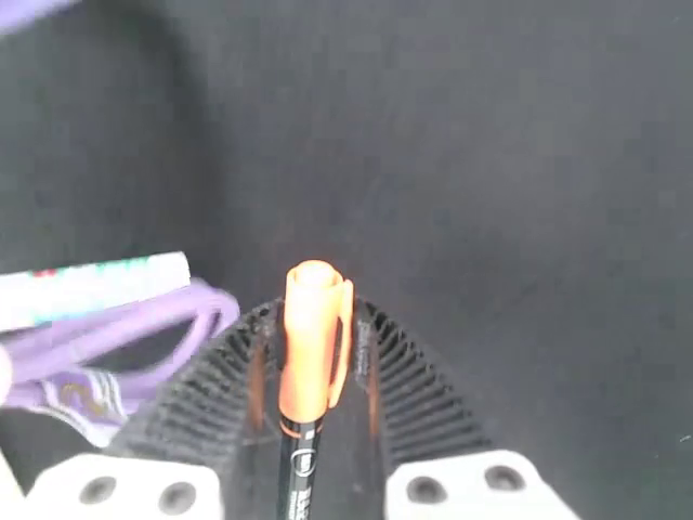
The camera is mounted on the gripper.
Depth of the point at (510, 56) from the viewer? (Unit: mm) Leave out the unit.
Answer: 216
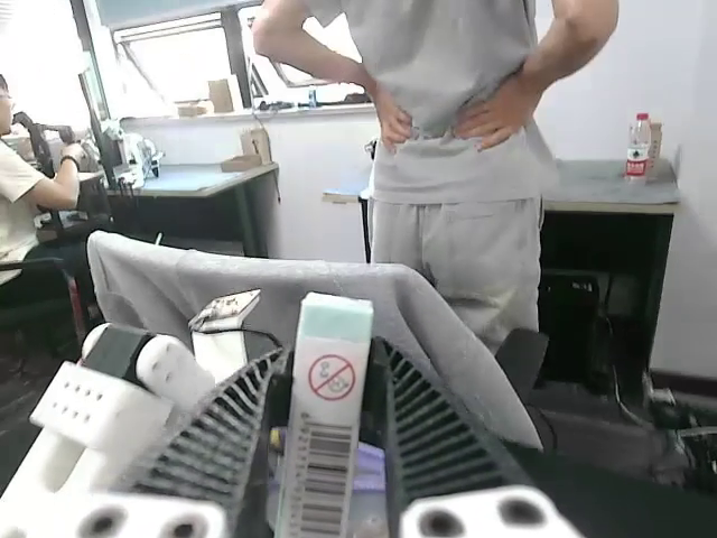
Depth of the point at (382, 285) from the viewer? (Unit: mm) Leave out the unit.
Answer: 651
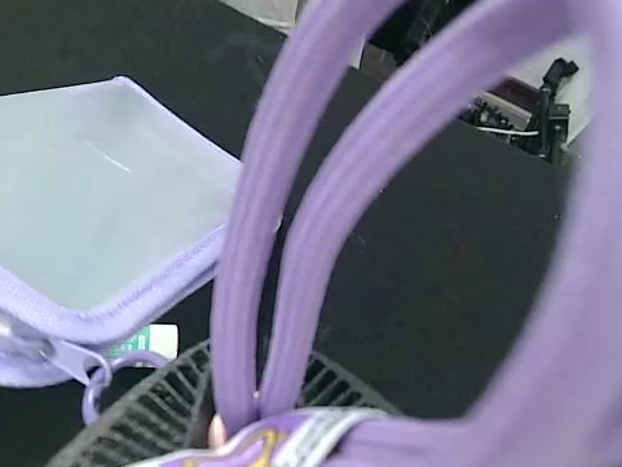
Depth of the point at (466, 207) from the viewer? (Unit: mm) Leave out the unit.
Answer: 376
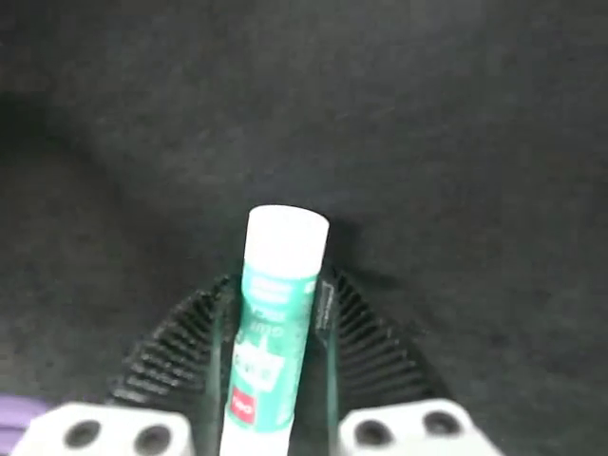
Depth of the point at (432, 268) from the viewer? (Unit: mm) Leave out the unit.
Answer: 123
